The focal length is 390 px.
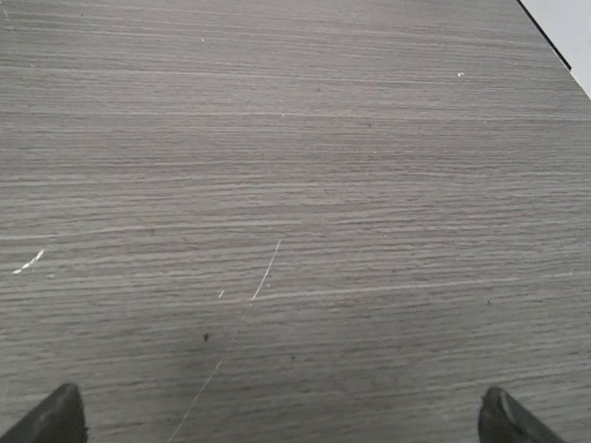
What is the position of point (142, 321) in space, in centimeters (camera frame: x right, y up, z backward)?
(-5.7, -3.4, -15.2)

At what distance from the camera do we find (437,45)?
0.288 metres

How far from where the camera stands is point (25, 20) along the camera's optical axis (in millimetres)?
228

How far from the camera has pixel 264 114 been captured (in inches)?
8.51

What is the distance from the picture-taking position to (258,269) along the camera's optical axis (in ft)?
0.556

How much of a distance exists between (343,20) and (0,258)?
0.251 meters

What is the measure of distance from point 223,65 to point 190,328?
0.149 m

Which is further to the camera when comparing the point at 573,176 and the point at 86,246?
the point at 573,176

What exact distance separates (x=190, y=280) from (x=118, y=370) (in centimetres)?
3.8

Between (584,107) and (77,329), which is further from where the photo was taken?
(584,107)

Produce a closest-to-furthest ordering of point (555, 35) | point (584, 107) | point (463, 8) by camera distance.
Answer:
point (584, 107), point (463, 8), point (555, 35)

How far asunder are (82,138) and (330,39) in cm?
17.0

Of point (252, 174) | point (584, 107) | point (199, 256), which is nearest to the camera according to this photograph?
point (199, 256)

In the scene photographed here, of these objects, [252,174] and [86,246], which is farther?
[252,174]

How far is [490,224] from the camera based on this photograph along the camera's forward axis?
203 millimetres

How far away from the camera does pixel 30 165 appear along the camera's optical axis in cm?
17.8

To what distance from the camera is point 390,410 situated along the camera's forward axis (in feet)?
0.490

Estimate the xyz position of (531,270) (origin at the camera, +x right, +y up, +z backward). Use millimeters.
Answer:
(116, -21, -193)

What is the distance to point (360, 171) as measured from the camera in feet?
0.676

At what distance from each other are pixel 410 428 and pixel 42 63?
24.5 cm

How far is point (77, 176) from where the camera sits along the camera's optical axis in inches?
7.05

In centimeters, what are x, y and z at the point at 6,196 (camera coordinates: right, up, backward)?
(-12.4, 1.1, -16.9)

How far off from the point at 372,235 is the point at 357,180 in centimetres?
3.1
